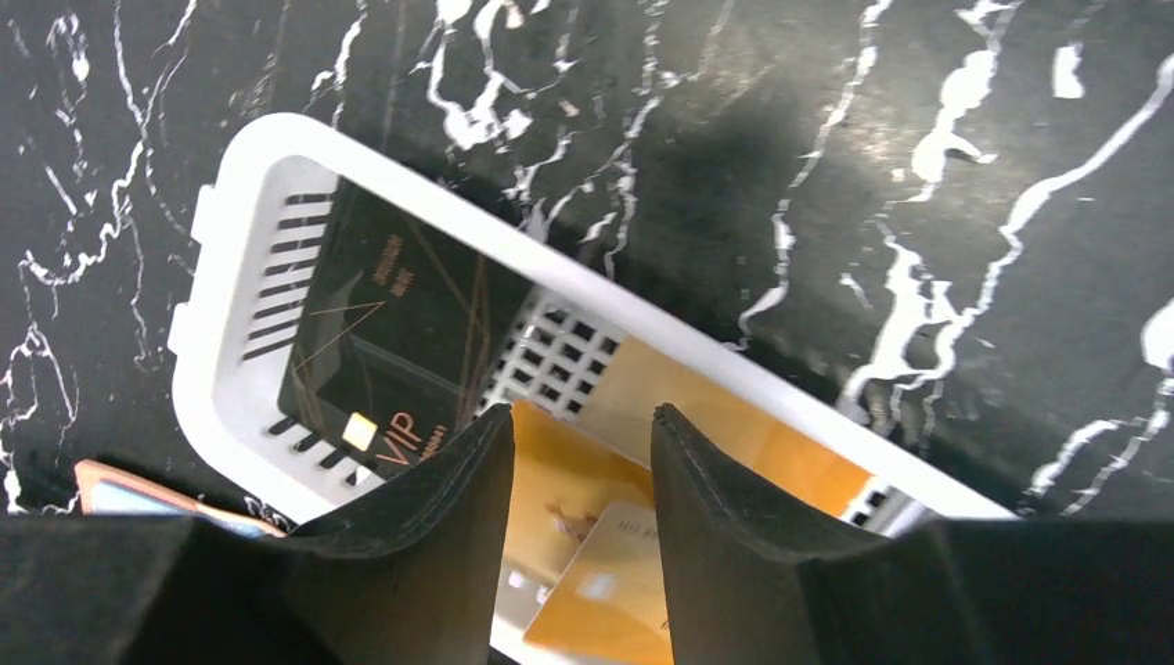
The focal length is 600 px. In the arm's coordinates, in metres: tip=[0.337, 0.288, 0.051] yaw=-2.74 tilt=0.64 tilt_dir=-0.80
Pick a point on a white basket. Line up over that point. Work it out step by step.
White basket: at (262, 211)
Going straight down, the gripper lands at: (592, 397)
Error right in the image ≈ -0.080 m
Error up in the image ≈ 0.049 m
Image right, in the arm's axes = (cos(yaw), sin(yaw)) = (cos(-2.74), sin(-2.74)) = (-0.920, -0.391)
Image up, in the arm's axes = (-sin(yaw), cos(yaw)) = (0.391, -0.920)
Move = error right · image right + error up · image up = -0.080 · (-0.920, -0.391) + 0.049 · (0.391, -0.920) = (0.093, -0.014) m
Target = tip + move = (0.337, 0.288) + (0.093, -0.014) = (0.430, 0.274) m
Distance to move = √(0.093² + (-0.014)²) = 0.094 m
Lined up to begin with (within 0.02 m)? 0.094 ≥ 0.02, so no
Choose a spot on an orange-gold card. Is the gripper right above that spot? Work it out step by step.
Orange-gold card: at (601, 619)
Going straight down, the gripper lands at: (592, 397)
Error right in the image ≈ 0.007 m
Error up in the image ≈ -0.058 m
Image right, in the arm's axes = (cos(yaw), sin(yaw)) = (cos(-2.74), sin(-2.74)) = (-0.920, -0.391)
Image up, in the arm's axes = (-sin(yaw), cos(yaw)) = (0.391, -0.920)
Move = error right · image right + error up · image up = 0.007 · (-0.920, -0.391) + (-0.058) · (0.391, -0.920) = (-0.029, 0.051) m
Target = tip + move = (0.337, 0.288) + (-0.029, 0.051) = (0.308, 0.339) m
Distance to move = √((-0.029)² + 0.051²) = 0.059 m
Lined up (within 0.02 m)? 0.059 ≥ 0.02, so no
